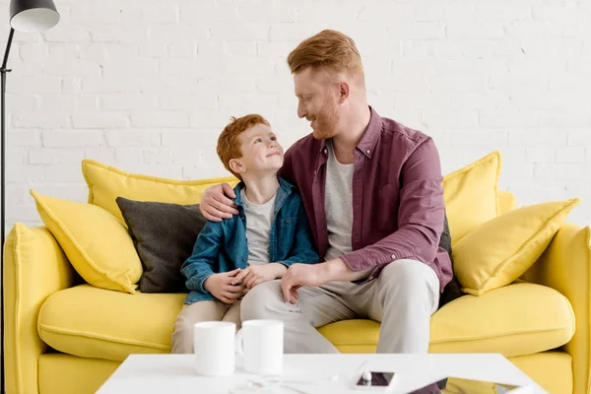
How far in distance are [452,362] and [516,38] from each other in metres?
2.14

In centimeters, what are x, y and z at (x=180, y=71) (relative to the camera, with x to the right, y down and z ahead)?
(-51, -55, 314)

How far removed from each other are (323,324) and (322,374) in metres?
0.78

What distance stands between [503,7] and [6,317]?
7.83 feet

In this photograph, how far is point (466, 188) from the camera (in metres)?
2.62

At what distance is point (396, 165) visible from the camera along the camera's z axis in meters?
2.16

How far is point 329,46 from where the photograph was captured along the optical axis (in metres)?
2.21

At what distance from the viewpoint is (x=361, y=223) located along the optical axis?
7.21 feet

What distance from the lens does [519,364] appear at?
2084mm

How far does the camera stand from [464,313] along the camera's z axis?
2.06m

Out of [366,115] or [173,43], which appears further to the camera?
[173,43]

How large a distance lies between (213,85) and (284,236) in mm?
1098

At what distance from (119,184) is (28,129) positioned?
72 centimetres

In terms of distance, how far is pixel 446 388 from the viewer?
123cm

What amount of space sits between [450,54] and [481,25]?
19 cm

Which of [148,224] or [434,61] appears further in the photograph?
[434,61]

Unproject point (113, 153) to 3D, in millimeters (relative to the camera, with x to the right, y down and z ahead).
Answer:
(-799, -193, 3125)

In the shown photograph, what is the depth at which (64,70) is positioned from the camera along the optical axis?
3121mm

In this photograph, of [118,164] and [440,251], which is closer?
[440,251]

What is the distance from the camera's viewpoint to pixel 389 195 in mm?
2166

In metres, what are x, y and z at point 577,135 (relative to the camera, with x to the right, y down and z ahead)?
(1.25, -0.27, 3.16)
